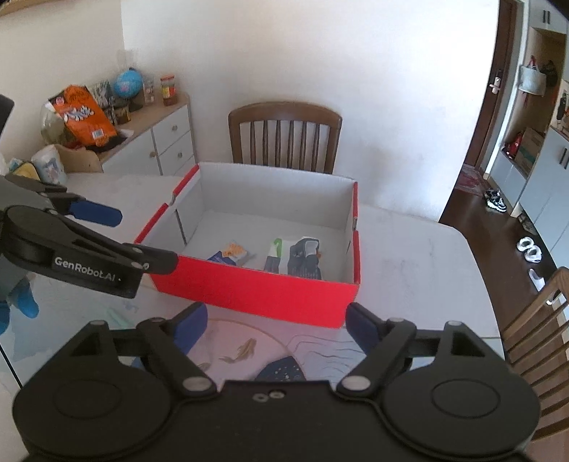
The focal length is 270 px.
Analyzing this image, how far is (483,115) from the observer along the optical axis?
2046 mm

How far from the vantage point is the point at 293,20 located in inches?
31.03

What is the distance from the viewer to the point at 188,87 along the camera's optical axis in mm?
1041

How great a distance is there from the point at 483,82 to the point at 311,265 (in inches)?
43.21

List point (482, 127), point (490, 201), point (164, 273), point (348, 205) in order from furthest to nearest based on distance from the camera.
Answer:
1. point (482, 127)
2. point (490, 201)
3. point (348, 205)
4. point (164, 273)

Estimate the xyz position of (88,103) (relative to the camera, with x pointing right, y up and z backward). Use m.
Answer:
(-0.533, 0.358, -0.530)

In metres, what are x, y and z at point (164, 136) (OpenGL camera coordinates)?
(-0.480, 0.386, -0.956)

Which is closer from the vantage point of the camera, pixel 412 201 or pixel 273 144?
pixel 273 144

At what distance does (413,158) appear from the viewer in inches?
42.31

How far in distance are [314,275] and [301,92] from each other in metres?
0.903

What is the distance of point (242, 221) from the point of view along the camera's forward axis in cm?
49.5

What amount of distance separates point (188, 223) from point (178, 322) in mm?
375

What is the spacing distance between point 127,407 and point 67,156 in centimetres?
91.7

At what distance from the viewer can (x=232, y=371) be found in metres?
0.295

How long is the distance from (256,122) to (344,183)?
29.61 inches

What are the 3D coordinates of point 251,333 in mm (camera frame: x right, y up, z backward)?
(-44, -135, -337)

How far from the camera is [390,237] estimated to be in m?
0.482

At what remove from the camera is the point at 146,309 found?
1.150ft

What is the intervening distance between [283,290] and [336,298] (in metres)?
0.061

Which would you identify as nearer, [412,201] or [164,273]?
[164,273]

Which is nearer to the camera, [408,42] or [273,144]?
[408,42]

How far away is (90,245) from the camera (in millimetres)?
115

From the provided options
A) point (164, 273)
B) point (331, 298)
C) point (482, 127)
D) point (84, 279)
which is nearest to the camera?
point (84, 279)
